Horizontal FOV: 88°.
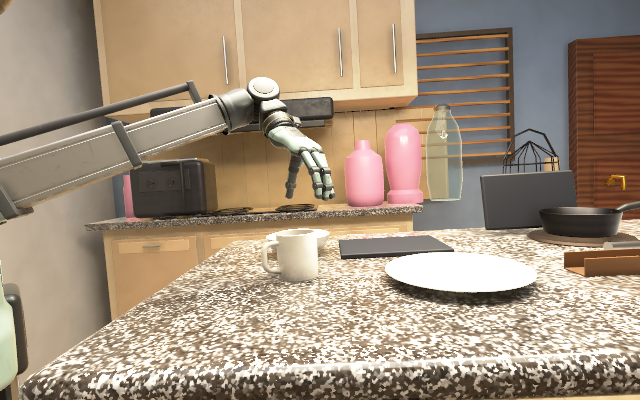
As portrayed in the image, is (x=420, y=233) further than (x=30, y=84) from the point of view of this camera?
No

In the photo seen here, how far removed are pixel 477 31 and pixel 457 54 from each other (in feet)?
0.687

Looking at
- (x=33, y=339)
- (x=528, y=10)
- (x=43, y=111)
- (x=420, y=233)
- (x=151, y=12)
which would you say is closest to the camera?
(x=420, y=233)

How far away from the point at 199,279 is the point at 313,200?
2.014m

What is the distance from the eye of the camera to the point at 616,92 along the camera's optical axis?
2576 mm

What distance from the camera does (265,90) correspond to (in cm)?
68.1

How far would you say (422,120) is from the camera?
2.658 m

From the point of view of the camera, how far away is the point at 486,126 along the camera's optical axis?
8.926ft

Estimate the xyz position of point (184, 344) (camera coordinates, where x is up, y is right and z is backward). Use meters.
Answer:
(-0.188, -0.176, -0.434)

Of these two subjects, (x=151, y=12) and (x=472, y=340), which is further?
(x=151, y=12)

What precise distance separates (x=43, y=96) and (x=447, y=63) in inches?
114.66

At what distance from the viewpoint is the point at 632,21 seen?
263.8cm

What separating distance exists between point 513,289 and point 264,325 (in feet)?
1.355

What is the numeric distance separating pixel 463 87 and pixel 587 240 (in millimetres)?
2186

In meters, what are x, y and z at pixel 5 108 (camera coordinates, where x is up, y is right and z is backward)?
(0.526, -1.807, -1.922)

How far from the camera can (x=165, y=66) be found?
7.756 feet

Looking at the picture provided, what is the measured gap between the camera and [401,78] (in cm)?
232.6

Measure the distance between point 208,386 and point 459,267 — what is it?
0.526 m

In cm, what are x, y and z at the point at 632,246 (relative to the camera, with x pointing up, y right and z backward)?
(-10.1, 67.9, -72.6)

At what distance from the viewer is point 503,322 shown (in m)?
0.443

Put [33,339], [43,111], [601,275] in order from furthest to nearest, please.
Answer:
1. [43,111]
2. [33,339]
3. [601,275]

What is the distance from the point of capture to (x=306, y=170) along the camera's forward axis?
2713 mm

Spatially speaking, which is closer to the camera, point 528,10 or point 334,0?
point 334,0
